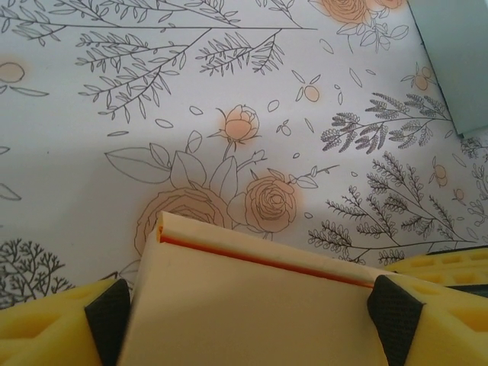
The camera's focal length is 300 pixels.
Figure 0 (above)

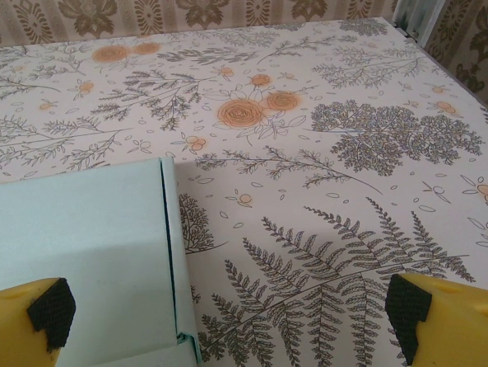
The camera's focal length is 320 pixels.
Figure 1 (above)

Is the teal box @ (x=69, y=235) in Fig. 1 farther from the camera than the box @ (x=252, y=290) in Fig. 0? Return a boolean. true
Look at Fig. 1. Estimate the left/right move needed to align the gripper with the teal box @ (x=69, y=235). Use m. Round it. left by 0.08 meters
